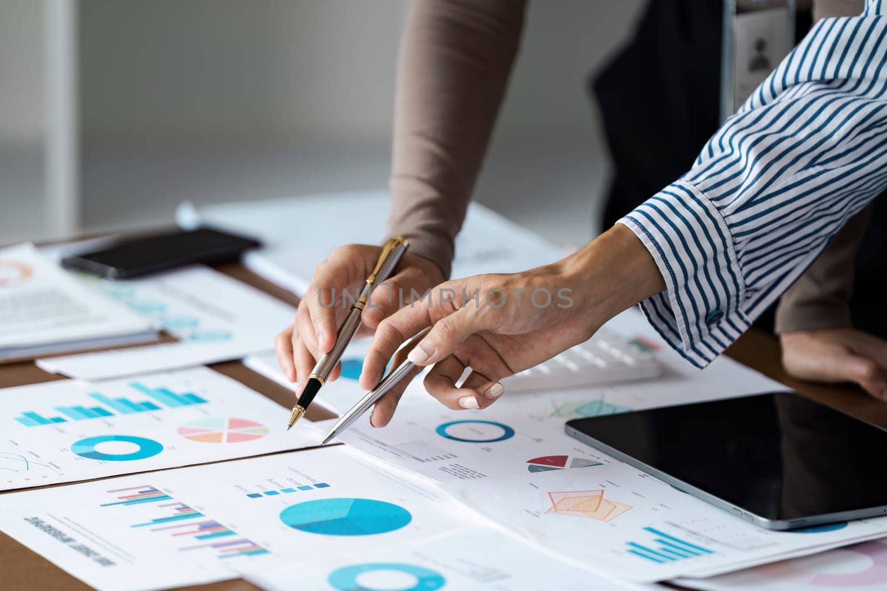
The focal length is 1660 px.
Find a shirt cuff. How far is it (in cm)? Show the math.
Pixel: (691, 273)
Endpoints: (669, 186), (712, 360)
Apparent size = √((712 - 669)² + (360 - 186)²) = 179 px
True size ≈ 10.2 cm
Depth = focal length × true size / apparent size = 1660 × 10.2 / 179 = 94.6 cm
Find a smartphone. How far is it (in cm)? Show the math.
Pixel: (161, 252)
Endpoints: (65, 267), (258, 242)
Apparent size = √((258 - 65)² + (267 - 242)²) = 195 px
True size ≈ 14.6 cm
Depth = focal length × true size / apparent size = 1660 × 14.6 / 195 = 124.3 cm
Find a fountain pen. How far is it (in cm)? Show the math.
Pixel: (348, 326)
Endpoints: (286, 429), (402, 237)
Apparent size = √((402 - 286)² + (429 - 237)²) = 224 px
True size ≈ 13.0 cm
Depth = focal length × true size / apparent size = 1660 × 13.0 / 224 = 96.3 cm
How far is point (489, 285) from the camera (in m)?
0.892
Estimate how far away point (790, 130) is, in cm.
95.1
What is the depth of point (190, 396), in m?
0.991
